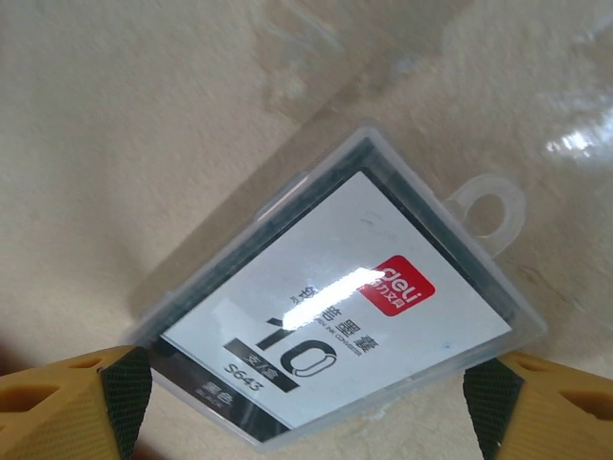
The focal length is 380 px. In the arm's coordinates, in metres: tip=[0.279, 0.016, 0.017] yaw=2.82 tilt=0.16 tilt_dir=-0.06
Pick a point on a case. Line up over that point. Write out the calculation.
Case: pixel (356, 294)
Going straight down, the gripper lands at: (307, 363)
Error right in the picture ≈ 0.010 m
Error up in the picture ≈ 0.026 m
Picture right, in the arm's axes = (cos(yaw), sin(yaw)) = (cos(2.82), sin(2.82)) = (-0.949, 0.316)
Picture up, in the arm's axes = (-sin(yaw), cos(yaw)) = (-0.316, -0.949)
Move = error right * picture right + error up * picture up = 0.010 * (-0.949, 0.316) + 0.026 * (-0.316, -0.949) = (-0.018, -0.022) m
New position = tip + move = (0.279, 0.016) + (-0.018, -0.022) = (0.261, -0.006) m
Length of the move = sqrt((-0.018)^2 + (-0.022)^2) = 0.028 m
Already lined up (within 0.02 m)? 0.028 >= 0.02, so no
